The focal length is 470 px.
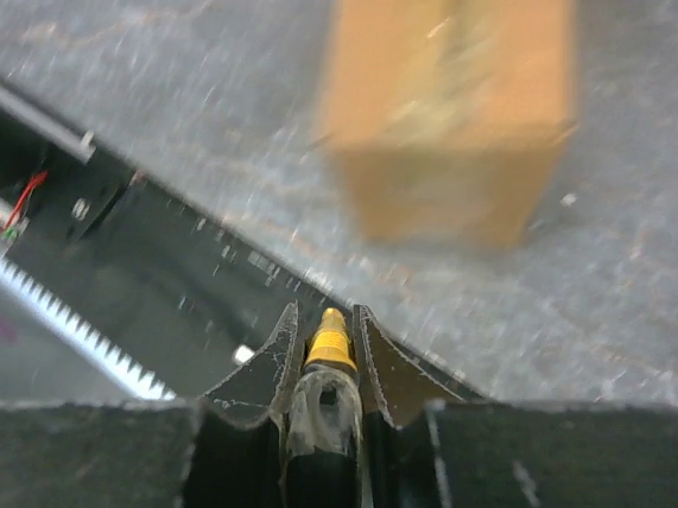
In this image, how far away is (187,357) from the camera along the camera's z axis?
12.94 inches

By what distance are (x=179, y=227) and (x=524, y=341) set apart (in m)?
0.265

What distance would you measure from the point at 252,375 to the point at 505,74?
20.6 cm

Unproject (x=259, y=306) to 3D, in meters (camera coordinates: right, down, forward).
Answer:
(-0.057, 0.038, 0.335)

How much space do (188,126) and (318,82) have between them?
0.382 feet

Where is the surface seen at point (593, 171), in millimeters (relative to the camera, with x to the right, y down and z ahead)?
(185, -60, 335)

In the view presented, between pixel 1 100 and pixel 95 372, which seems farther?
pixel 1 100

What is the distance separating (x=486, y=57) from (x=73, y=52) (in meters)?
0.391

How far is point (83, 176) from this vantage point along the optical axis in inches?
15.08

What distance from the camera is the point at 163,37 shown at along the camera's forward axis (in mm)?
423

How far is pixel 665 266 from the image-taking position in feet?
1.015

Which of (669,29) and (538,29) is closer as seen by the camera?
(538,29)

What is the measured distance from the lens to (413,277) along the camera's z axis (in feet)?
1.079

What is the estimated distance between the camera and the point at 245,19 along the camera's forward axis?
1.367 feet

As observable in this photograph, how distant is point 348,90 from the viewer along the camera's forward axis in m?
0.239

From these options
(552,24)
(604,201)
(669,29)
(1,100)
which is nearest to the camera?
(552,24)

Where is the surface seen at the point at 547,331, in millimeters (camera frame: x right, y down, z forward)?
(139, 52, 307)

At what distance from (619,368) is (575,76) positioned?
22.1 cm

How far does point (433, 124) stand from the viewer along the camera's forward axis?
0.737 ft

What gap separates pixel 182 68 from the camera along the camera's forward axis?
1.344ft

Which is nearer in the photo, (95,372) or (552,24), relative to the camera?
(552,24)

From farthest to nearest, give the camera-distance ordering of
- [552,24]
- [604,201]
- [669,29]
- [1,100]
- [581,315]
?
[1,100] → [669,29] → [604,201] → [581,315] → [552,24]

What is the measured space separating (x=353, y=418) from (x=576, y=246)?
288 mm
